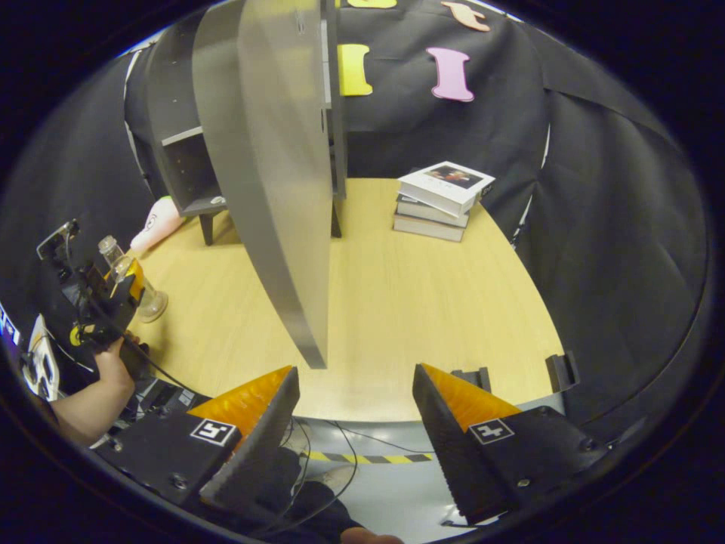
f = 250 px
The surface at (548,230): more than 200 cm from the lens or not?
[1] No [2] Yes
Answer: [1] No
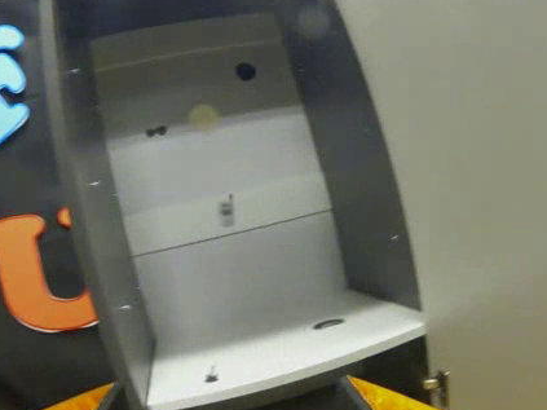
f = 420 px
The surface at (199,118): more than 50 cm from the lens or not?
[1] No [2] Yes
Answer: [2] Yes
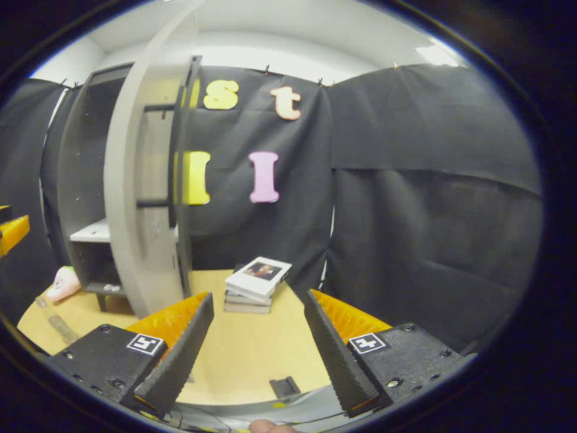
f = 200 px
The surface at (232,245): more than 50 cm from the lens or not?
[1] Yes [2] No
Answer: [1] Yes
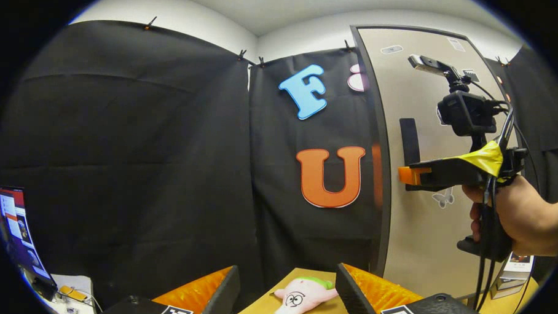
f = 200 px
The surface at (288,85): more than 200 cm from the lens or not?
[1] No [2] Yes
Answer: [1] No
